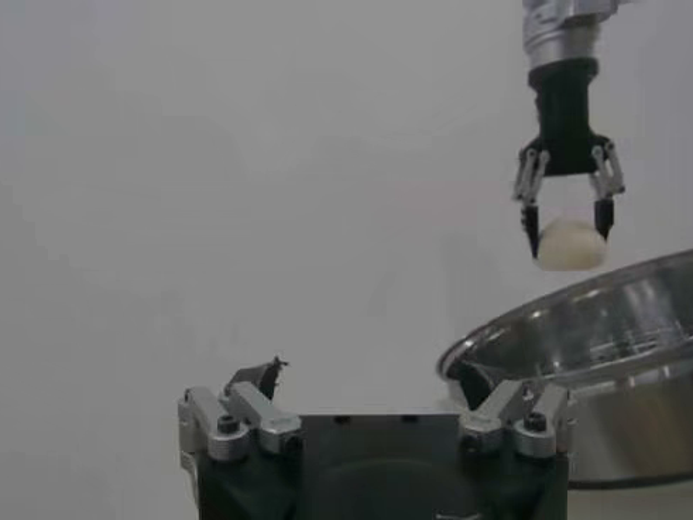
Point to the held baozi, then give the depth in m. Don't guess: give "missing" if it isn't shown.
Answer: (569, 245), 0.448 m
